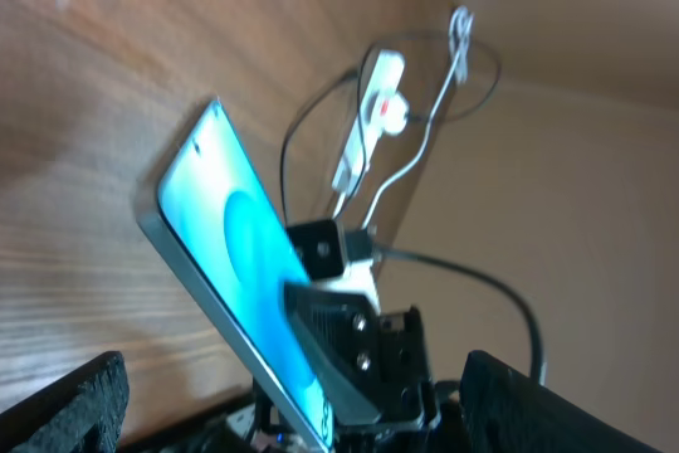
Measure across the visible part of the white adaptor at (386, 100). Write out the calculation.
Physical size ≈ 18.5 cm
Endpoints: (360, 176), (402, 56)
Size in pixels = √((402 - 360)² + (176 - 56)²) = 127 px
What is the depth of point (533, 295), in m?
0.816
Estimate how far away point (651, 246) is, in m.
0.746
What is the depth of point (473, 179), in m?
0.897
